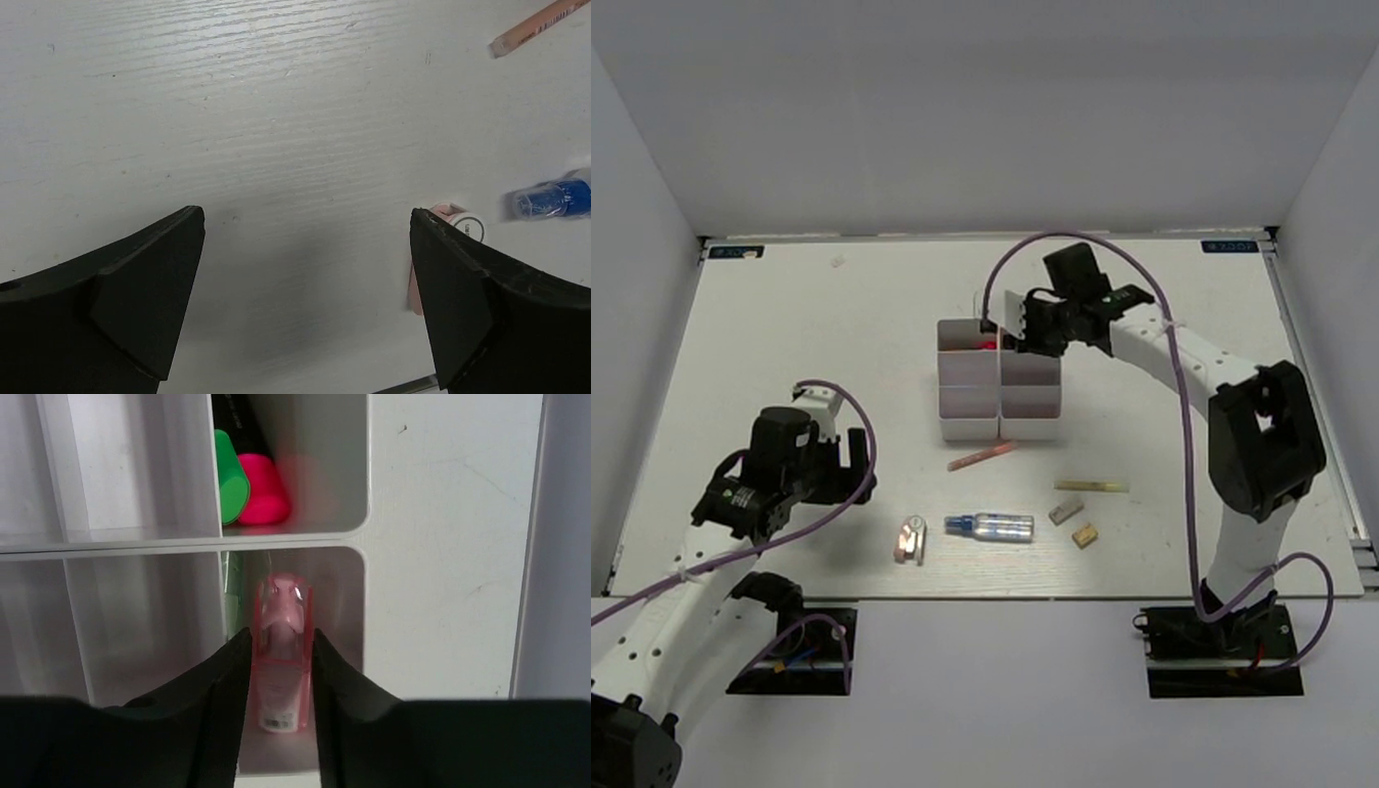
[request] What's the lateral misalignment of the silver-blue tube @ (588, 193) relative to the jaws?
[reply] Right 16.6 centimeters.
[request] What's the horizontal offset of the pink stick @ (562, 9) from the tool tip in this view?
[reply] Right 15.0 centimeters.
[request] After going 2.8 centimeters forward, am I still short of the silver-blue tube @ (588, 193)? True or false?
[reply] True.
